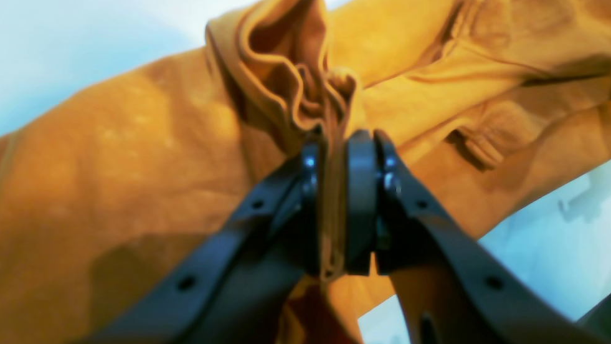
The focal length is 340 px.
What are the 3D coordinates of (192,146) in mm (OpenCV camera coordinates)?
(-42, -9, 133)

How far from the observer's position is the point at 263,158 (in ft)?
0.447

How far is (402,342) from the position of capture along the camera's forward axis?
0.628 feet

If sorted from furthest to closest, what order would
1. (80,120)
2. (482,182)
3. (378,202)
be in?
(482,182) > (80,120) > (378,202)

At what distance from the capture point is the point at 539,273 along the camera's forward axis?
0.700 feet

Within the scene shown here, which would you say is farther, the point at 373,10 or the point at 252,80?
the point at 373,10

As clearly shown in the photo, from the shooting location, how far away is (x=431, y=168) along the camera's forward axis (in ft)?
0.594

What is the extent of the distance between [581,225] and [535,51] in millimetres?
131

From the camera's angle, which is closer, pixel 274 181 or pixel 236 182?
pixel 274 181

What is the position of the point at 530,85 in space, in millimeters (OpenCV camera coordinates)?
(133, -52, 185)

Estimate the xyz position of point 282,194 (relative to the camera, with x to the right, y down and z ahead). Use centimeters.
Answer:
(-0.6, 0.6, 8.9)

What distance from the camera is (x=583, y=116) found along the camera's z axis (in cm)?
20.1

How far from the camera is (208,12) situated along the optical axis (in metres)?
0.155

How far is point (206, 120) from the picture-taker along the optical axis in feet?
0.431

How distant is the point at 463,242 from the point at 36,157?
13.7 centimetres

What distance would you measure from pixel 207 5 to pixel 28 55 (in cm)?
7.2

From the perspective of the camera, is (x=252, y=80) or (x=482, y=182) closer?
(x=252, y=80)

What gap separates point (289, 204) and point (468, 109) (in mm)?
135

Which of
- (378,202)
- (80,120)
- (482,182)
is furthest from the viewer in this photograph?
(482,182)

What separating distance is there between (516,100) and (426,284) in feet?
0.528

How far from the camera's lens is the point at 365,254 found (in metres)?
0.094

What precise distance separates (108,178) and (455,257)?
11.8 cm

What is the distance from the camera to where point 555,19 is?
18.4cm
